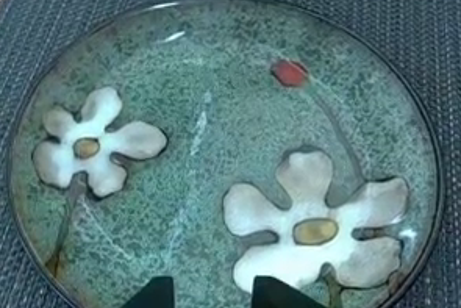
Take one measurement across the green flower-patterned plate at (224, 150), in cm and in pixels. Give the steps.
Physical span ≈ 18.7 cm
Edges: (27, 243), (419, 107)
Apparent span = √((419 − 27)² + (243 − 107)²) = 415 px
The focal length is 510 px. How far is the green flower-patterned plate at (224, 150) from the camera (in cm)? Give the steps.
Distance = focal length × physical span / apparent span = 510 × 18.7 / 415 = 23.0 cm
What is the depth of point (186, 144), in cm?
24.7
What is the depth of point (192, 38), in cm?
27.0
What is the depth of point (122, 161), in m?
0.243
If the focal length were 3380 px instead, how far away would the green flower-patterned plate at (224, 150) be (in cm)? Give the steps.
Distance = focal length × physical span / apparent span = 3380 × 18.7 / 415 = 152.3 cm
